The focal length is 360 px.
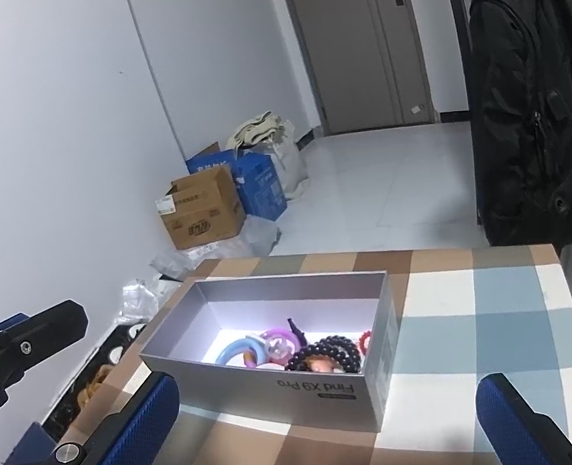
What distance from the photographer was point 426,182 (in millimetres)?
1489

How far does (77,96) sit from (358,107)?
1.975 meters

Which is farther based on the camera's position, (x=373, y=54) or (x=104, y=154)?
(x=373, y=54)

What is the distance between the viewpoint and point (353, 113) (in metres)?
2.518

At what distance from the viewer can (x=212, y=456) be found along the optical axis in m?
0.220

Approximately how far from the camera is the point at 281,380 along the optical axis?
0.198m

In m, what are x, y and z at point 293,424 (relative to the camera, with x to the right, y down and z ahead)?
(0.003, 0.134, 0.225)

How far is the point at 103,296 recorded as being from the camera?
107.4cm

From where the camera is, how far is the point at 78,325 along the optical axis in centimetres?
14.2

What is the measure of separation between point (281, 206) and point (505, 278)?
1362mm

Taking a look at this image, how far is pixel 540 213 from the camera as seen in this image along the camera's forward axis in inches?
15.23

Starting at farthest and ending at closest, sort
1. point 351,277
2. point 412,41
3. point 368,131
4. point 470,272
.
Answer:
point 368,131 → point 412,41 → point 470,272 → point 351,277

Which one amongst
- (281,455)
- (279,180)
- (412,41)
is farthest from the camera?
(412,41)

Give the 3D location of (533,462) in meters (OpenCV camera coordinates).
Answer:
(0.054, 0.050, 0.052)

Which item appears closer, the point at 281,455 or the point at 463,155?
the point at 281,455

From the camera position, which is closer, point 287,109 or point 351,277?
point 351,277

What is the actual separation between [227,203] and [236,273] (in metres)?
0.824

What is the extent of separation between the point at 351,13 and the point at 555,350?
8.239 feet

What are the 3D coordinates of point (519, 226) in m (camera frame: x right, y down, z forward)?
(0.333, -0.017, 0.435)

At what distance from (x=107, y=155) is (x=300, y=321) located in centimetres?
110.3

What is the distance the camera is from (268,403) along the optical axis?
0.220 meters

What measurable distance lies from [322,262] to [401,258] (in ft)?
0.301

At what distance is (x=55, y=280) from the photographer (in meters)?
0.927
